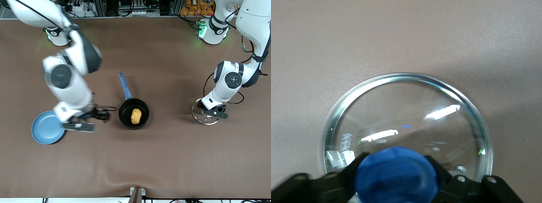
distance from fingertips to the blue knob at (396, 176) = 2 inches
